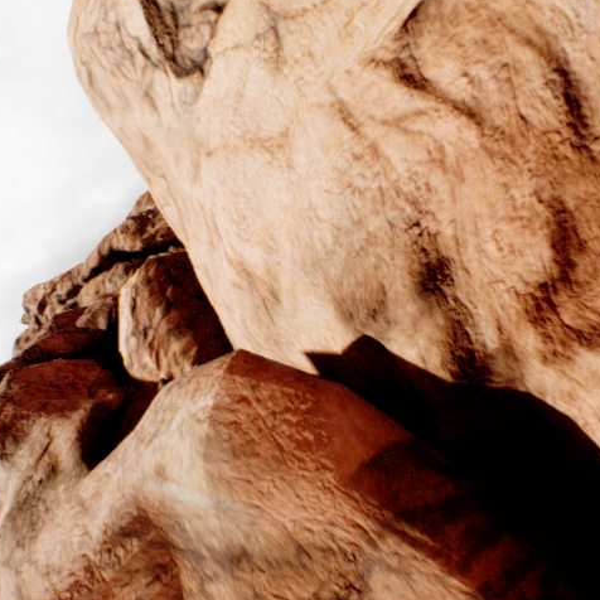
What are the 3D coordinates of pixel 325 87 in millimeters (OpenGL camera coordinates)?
(284, 2269, -4217)

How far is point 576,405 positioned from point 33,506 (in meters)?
6.80

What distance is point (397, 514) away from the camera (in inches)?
124

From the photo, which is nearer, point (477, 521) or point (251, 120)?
point (477, 521)

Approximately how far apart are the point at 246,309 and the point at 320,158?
2.47m

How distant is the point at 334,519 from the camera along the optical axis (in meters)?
3.29

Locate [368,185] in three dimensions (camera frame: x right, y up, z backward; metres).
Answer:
(0.69, 1.14, -3.95)

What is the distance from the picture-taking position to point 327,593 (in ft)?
11.3

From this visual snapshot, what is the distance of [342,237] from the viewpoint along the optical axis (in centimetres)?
424

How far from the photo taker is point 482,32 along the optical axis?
3.18 metres

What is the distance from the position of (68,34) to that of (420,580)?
14.0 m

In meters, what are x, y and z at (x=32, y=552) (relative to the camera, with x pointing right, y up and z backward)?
(-3.26, -3.09, -5.26)

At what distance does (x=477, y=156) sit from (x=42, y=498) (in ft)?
22.8

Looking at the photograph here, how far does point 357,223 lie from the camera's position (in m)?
4.08

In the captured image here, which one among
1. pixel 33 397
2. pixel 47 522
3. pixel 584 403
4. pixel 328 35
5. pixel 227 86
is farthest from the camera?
pixel 33 397

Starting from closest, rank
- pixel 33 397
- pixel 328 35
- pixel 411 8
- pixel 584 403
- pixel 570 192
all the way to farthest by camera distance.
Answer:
pixel 570 192, pixel 584 403, pixel 411 8, pixel 328 35, pixel 33 397

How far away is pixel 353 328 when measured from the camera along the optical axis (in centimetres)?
432

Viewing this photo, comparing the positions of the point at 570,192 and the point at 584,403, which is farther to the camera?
the point at 584,403

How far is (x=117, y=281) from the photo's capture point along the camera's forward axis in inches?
1264

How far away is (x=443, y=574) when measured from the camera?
299 centimetres

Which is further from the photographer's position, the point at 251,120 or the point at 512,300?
the point at 251,120

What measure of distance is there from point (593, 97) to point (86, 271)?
36.7 meters

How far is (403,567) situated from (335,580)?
2.12 feet
